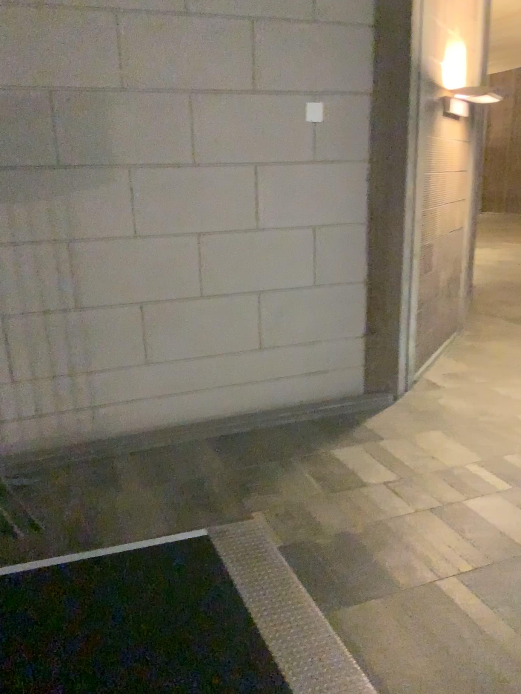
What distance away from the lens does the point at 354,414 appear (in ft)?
13.4

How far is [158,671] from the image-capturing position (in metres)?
1.95

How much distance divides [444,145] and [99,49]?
9.46ft

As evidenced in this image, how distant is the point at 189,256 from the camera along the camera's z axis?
3700 millimetres

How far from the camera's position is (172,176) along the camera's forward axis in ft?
11.6

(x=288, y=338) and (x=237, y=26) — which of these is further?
(x=288, y=338)

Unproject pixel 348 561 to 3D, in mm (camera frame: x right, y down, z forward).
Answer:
(369, 901, 2539)

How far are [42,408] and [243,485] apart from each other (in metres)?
1.33

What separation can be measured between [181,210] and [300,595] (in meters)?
2.28

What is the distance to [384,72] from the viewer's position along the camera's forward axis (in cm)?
379

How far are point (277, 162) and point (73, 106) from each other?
4.07ft

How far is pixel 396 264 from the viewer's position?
4.04 meters

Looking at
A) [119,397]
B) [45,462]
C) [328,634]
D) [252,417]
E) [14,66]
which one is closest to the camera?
[328,634]

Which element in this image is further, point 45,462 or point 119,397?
point 119,397

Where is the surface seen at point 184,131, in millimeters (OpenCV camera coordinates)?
(-447, -1260, 3494)

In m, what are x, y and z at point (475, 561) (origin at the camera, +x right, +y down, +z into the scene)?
(0.89, 0.89, 2.51)

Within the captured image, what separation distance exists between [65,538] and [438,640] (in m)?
1.63

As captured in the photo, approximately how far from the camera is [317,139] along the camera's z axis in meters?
3.80

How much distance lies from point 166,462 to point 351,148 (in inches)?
90.8

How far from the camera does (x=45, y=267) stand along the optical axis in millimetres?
3407

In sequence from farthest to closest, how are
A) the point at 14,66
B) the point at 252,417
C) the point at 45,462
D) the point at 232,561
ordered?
1. the point at 252,417
2. the point at 45,462
3. the point at 14,66
4. the point at 232,561

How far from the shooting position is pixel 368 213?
160 inches
